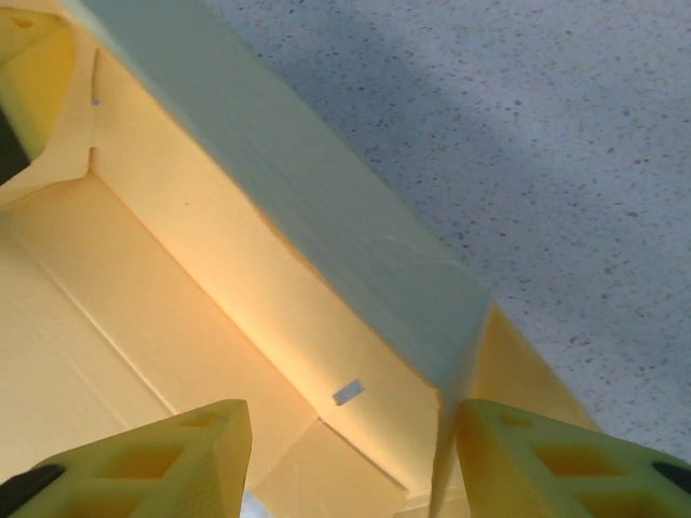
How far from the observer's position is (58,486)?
59 millimetres

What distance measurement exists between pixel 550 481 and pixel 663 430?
0.278 meters

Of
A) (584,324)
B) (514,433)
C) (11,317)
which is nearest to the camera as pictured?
(514,433)

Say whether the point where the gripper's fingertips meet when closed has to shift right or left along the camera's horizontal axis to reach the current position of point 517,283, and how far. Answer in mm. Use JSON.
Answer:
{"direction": "right", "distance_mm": 110}

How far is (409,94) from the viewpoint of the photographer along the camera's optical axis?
292 millimetres

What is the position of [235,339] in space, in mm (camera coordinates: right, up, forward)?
(-46, -31, 173)

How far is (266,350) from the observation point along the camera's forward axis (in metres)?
0.173

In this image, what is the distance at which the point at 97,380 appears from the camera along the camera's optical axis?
0.152 metres

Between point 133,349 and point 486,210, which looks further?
point 486,210

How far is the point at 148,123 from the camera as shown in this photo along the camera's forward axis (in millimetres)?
147

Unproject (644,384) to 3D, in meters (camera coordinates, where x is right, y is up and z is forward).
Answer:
(0.190, -0.078, 0.268)

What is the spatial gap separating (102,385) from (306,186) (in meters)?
0.118

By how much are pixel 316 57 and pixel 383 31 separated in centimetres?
5.2

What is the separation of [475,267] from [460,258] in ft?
0.037

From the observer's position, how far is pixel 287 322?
0.516 feet

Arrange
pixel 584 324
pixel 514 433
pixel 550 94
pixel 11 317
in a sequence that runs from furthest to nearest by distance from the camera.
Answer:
pixel 550 94 > pixel 584 324 > pixel 11 317 > pixel 514 433

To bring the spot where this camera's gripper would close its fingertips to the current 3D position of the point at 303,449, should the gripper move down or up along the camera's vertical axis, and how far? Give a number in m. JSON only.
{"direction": "down", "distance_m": 0.038}

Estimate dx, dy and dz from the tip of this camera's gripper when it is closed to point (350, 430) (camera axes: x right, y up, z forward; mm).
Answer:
(0, -31, 72)

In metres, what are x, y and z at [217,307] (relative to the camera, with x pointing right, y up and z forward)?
(-0.054, -0.018, 0.176)

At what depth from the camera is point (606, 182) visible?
0.944 ft

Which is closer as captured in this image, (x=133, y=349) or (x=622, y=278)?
(x=133, y=349)

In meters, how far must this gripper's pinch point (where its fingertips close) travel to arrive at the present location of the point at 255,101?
0.076

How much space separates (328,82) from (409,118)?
2.41 inches

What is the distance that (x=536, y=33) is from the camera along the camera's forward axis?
303mm

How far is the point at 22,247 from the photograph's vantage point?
0.161 meters

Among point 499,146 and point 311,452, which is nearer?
point 311,452

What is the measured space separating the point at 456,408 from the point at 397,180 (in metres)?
0.210
